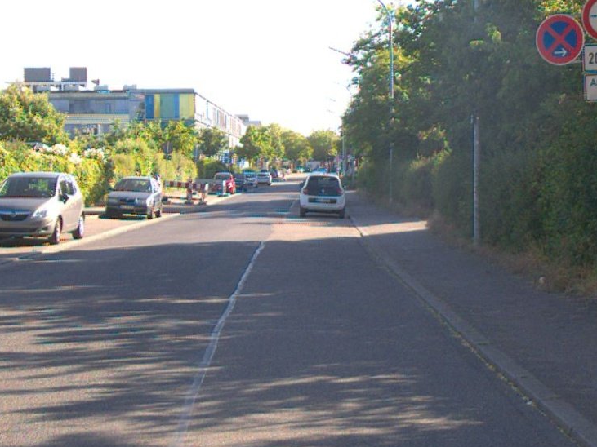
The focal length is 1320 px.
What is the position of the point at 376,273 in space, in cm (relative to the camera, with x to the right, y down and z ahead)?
(114, 69, 1912)

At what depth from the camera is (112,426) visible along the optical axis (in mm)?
7955

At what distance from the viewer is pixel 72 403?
8697mm

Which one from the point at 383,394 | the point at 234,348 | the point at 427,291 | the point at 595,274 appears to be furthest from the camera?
the point at 427,291

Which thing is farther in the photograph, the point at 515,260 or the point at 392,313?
the point at 515,260

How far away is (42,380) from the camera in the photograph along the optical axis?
9.67 m

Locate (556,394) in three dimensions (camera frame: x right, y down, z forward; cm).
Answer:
(174, 110, 895)

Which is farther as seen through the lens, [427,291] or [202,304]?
[427,291]

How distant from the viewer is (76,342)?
11.8 meters

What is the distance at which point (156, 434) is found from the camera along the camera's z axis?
7762 millimetres

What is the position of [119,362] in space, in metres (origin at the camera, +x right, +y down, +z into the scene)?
(-1.43, 1.05, 10.54)

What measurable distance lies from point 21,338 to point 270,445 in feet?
17.9

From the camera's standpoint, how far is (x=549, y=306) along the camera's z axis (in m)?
14.1

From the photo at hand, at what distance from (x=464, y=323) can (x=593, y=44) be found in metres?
4.48

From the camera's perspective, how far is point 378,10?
64068 millimetres

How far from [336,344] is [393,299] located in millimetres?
4032

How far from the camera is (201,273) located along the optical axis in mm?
19063

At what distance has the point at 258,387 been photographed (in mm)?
9411

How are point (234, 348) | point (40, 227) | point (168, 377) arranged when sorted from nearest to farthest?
point (168, 377) < point (234, 348) < point (40, 227)

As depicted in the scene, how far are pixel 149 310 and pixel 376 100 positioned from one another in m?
52.4

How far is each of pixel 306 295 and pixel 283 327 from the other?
3220 mm

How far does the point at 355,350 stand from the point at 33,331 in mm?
3340

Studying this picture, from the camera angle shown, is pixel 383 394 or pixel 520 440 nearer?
pixel 520 440
